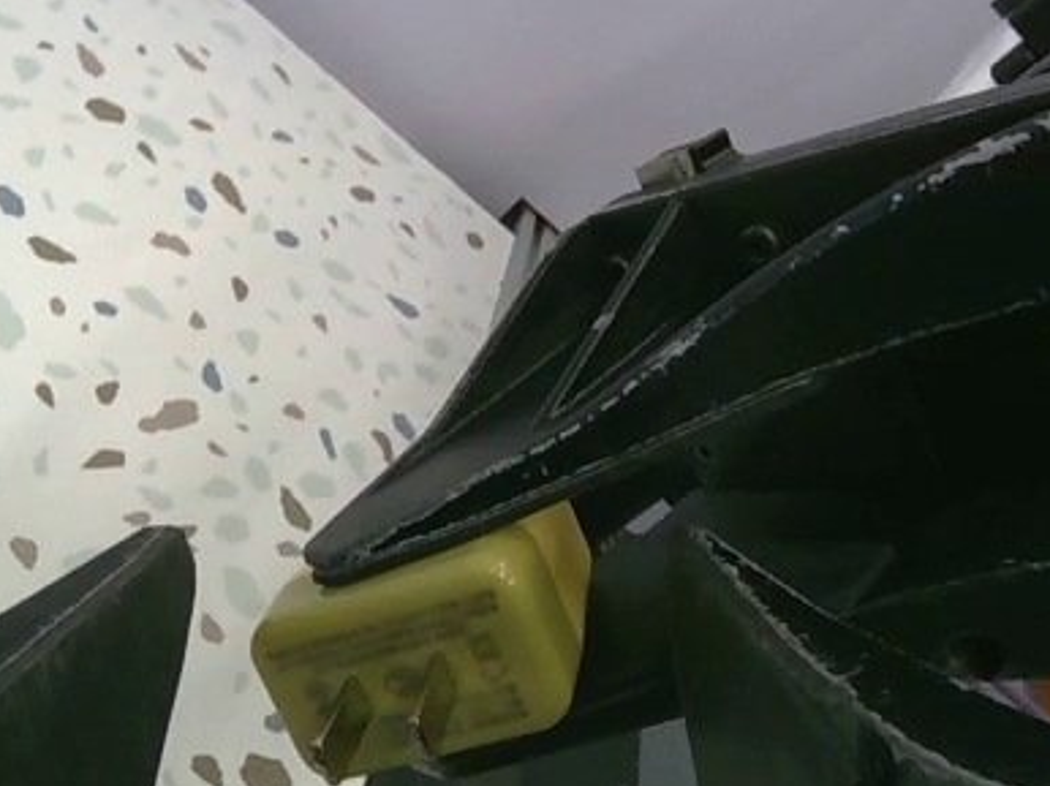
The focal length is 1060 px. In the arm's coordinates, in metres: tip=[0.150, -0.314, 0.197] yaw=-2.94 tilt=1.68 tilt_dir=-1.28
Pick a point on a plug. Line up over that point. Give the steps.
Plug: pixel (425, 651)
Where the gripper would land: (426, 550)
Gap right in the image: about 0.002 m
Gap up in the image: about -0.014 m
Image right, in the arm's axes = (cos(yaw), sin(yaw)) = (cos(-2.94), sin(-2.94)) = (-0.980, -0.200)
Image up, in the arm's axes = (-sin(yaw), cos(yaw)) = (0.200, -0.980)
Move = gap right * image right + gap up * image up = 0.002 * (-0.980, -0.200) + (-0.014) * (0.200, -0.980) = (-0.005, 0.013) m
New position = tip + move = (0.150, -0.314) + (-0.005, 0.013) = (0.145, -0.301) m
Length of the move = sqrt((-0.005)^2 + 0.013^2) = 0.014 m
Already lined up (within 0.02 m)? 0.014 < 0.02, so yes
